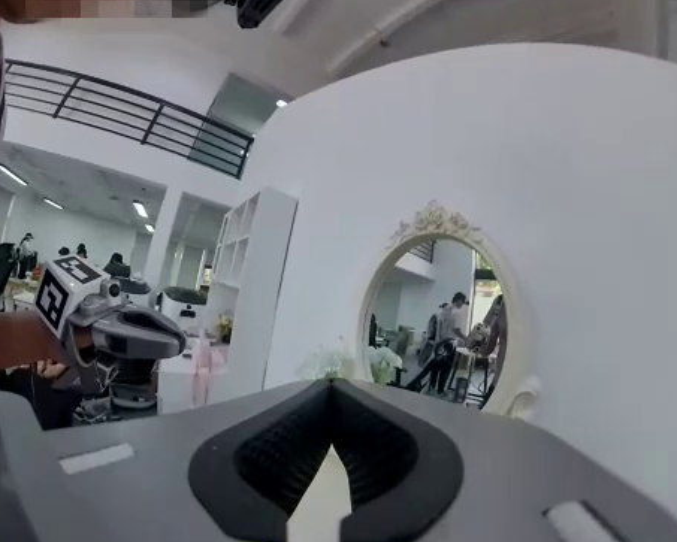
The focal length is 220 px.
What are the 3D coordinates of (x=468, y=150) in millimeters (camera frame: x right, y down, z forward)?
(399, -368, 586)

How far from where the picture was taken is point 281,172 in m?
1.821

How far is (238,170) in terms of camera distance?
3214 millimetres

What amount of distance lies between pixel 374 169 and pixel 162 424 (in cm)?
100.1

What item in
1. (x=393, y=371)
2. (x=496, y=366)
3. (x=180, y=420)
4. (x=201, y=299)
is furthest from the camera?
(x=201, y=299)

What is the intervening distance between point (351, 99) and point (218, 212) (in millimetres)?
2949

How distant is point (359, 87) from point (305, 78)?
351.1 centimetres

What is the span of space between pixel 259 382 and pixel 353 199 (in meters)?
1.219

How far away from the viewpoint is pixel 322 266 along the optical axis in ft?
3.472

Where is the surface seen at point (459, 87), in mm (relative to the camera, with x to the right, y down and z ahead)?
(456, -682, 642)

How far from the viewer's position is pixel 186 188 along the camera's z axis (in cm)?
265.9

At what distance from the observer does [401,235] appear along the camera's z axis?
69.5 cm

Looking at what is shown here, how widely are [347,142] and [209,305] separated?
1.690 m

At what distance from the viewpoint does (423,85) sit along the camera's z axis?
0.782 m

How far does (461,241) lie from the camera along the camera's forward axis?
56.1 centimetres

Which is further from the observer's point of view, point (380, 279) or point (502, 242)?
point (380, 279)

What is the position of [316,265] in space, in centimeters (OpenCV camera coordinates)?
(-11.1, -2.9, 110.6)

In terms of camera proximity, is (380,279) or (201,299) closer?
(380,279)

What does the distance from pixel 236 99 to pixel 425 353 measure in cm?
479.2

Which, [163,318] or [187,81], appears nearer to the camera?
[163,318]

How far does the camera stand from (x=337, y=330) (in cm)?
84.3

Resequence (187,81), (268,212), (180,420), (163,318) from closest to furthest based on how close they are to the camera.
(180,420) → (163,318) → (268,212) → (187,81)

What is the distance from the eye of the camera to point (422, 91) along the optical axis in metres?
0.782
